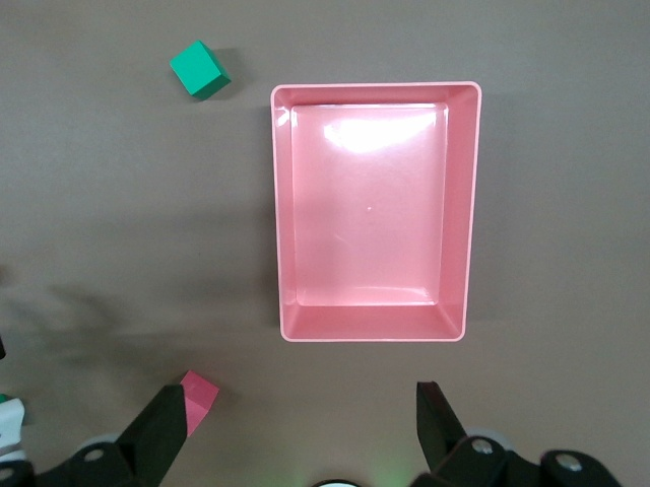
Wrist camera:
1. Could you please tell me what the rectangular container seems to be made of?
Glossy plastic, it seems
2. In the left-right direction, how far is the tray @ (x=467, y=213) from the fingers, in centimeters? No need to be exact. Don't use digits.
right nineteen centimetres
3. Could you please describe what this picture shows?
An empty pink tray sits on a plain grey surface, with a green block above and to its left, a pink block below and to its left, and black gripper fingers along the bottom edge.
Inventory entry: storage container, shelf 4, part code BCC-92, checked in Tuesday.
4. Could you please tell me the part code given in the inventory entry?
BCC-92
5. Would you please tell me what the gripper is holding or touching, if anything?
The gripper doesn't seem to be holding anything between its fingers, though a block is partly hidden behind the left one, so I can't tell if they touch.
